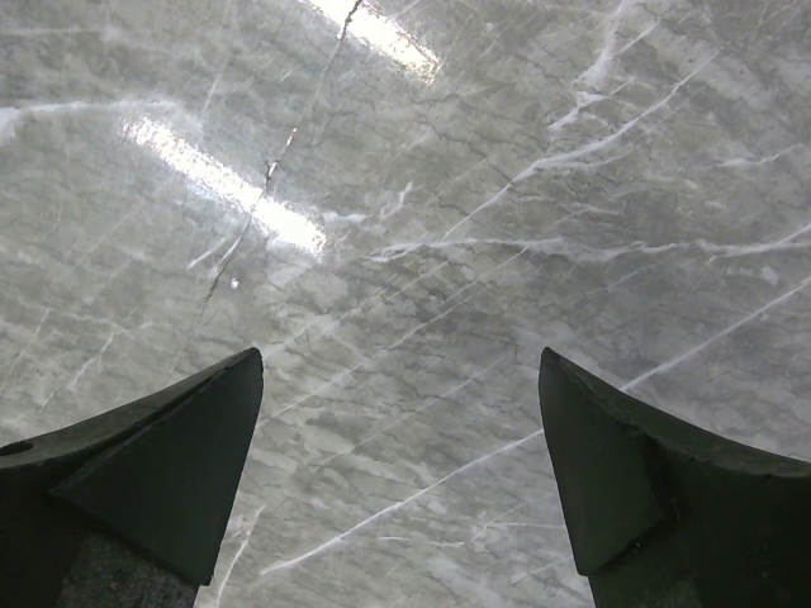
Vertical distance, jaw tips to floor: 7.6 cm
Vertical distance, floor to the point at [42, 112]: 0.0 cm
